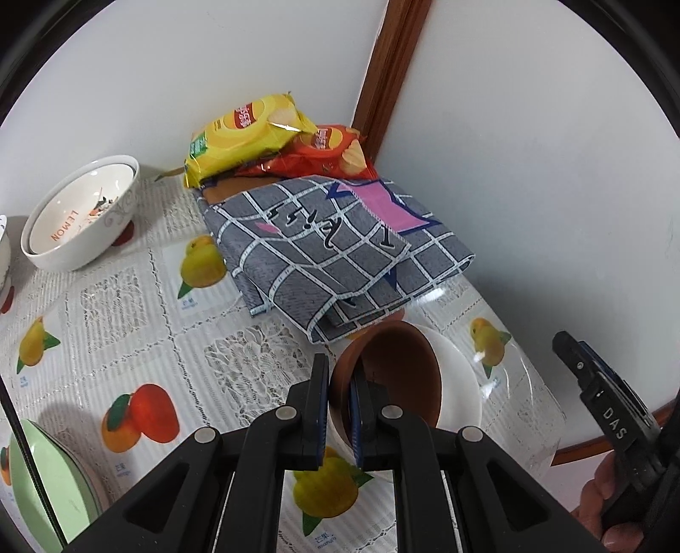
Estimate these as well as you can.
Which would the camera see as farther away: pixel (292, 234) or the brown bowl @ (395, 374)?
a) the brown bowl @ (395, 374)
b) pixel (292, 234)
b) pixel (292, 234)
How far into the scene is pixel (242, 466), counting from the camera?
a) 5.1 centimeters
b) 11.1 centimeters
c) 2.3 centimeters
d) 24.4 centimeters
a) 5.1 centimeters
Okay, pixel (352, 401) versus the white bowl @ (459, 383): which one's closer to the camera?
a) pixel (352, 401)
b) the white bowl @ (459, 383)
a) pixel (352, 401)
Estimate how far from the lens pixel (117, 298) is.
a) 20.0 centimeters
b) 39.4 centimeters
a) 20.0 centimeters
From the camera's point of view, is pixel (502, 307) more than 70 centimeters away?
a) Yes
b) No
b) No
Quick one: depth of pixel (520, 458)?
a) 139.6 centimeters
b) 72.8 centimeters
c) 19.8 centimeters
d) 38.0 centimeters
c) 19.8 centimeters
